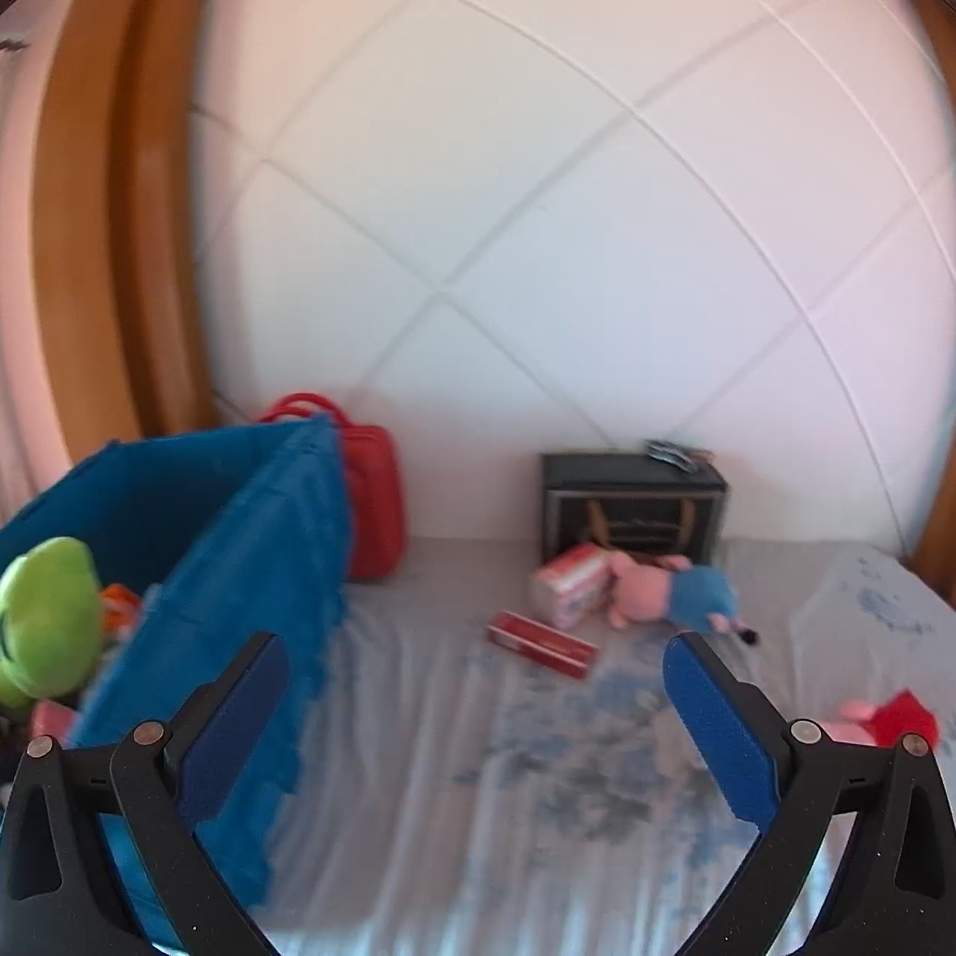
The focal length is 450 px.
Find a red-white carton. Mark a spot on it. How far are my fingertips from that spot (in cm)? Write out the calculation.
Where the fingertips would meet: at (482, 621), depth ≈ 12.9 cm
Red-white carton: at (571, 593), depth ≈ 57.7 cm
Ahead = object depth - fingertip depth = 57.7 - 12.9 = 44.8 cm
Right of the fingertips ≈ 12.2 cm
Down from the fingertips ≈ 8.9 cm
Distance = √(ahead² + right² + down²) = √(44.8² + 12.2² + 8.9²) = 47.3 cm
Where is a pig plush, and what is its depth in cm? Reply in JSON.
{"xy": [667, 589], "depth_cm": 56.9}
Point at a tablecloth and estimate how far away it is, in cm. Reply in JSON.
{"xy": [457, 743], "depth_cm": 46.6}
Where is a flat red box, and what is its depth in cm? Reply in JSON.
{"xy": [542, 644], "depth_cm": 56.4}
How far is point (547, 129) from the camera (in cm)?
48.3
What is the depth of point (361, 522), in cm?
64.4
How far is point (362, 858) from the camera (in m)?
0.334
